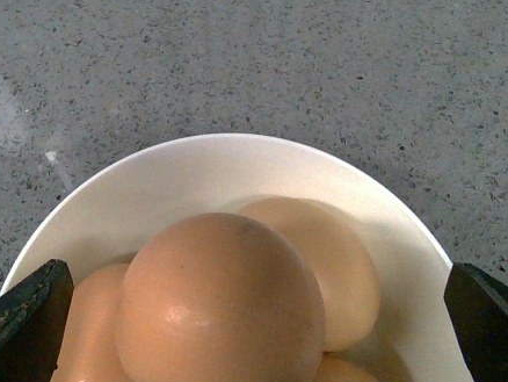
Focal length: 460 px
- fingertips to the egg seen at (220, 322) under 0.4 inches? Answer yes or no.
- no
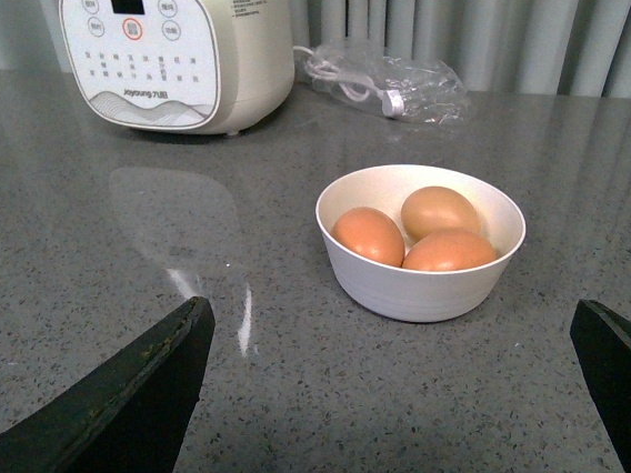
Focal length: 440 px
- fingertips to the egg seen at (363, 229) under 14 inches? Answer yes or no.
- yes
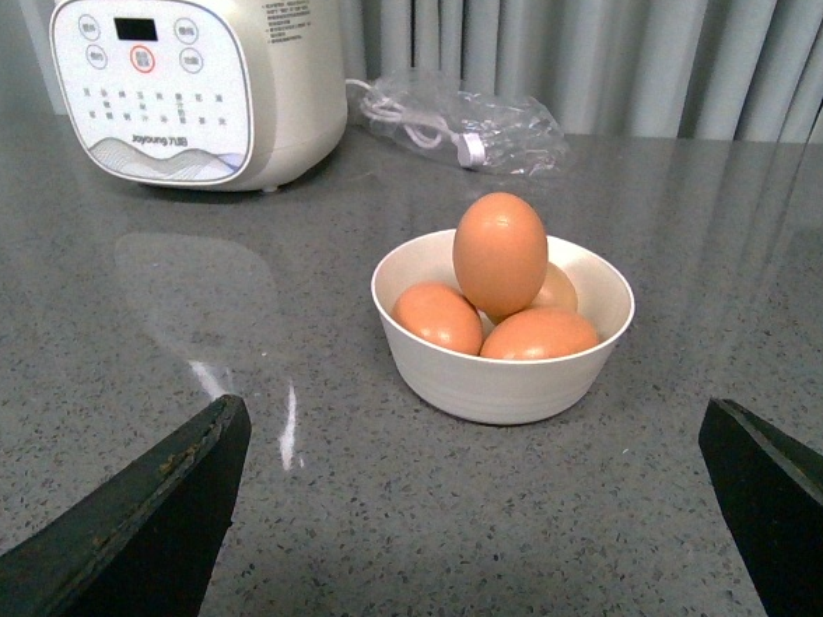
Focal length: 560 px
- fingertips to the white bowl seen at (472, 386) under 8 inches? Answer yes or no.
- yes
